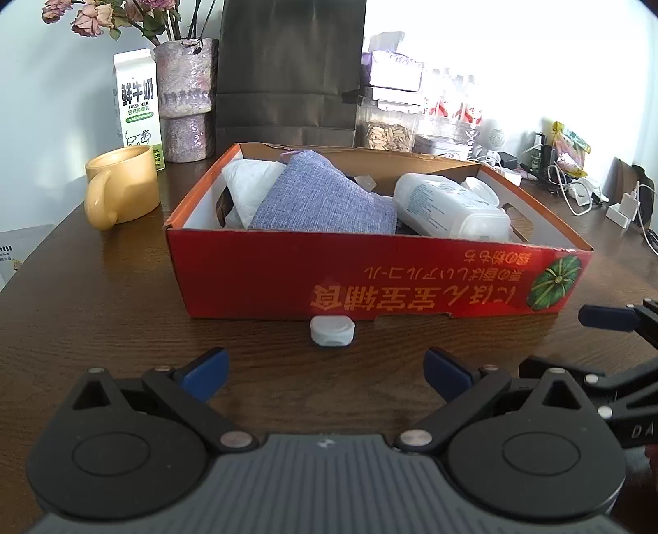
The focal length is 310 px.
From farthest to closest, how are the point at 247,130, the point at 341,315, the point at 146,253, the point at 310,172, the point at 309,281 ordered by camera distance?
the point at 247,130 > the point at 146,253 > the point at 310,172 > the point at 341,315 > the point at 309,281

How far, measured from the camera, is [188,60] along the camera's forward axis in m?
0.391

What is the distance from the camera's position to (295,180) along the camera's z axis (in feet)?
0.730

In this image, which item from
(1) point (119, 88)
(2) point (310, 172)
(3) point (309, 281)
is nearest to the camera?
(3) point (309, 281)

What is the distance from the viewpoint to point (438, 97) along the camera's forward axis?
56.0 centimetres

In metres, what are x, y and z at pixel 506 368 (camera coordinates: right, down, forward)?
(0.125, 0.065, 0.180)

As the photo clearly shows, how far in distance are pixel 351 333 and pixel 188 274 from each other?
4.17 inches

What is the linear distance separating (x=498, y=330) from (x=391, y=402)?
0.371 feet

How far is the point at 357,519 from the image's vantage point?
3.7 cm

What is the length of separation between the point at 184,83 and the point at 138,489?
1.857 ft

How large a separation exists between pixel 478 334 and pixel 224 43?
56.2cm

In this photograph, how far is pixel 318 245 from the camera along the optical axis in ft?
0.548

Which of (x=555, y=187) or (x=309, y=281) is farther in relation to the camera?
(x=555, y=187)

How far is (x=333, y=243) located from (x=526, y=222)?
0.248m

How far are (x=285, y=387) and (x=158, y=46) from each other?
0.575 meters

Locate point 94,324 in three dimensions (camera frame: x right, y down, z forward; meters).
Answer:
(-0.178, 0.039, 0.184)

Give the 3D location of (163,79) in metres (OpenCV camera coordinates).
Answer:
(-0.285, -0.340, 0.400)

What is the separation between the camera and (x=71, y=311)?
18.9cm

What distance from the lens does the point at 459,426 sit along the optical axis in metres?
0.063

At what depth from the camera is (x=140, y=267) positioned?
0.245 metres

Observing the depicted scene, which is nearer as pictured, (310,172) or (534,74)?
(310,172)

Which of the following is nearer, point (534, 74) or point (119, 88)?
point (119, 88)

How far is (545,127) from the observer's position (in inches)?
25.28
